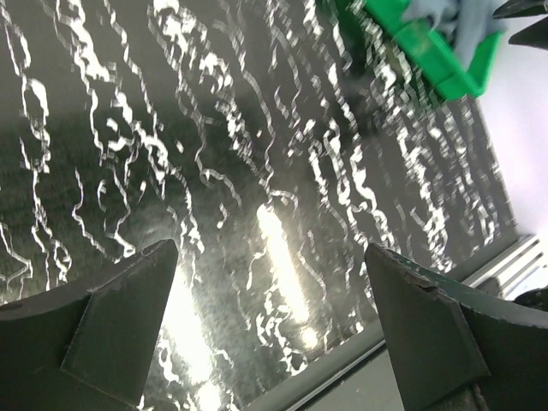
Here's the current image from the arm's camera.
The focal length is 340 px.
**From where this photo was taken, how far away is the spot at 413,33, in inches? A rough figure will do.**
About 22 in.

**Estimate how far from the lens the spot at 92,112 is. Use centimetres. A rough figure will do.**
Around 33 cm.

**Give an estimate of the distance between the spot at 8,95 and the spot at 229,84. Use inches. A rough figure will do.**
approx 9 in

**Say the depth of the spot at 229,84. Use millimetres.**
Looks like 408 mm.

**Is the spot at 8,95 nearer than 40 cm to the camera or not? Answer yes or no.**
yes

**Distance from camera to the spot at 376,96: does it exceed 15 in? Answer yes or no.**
yes

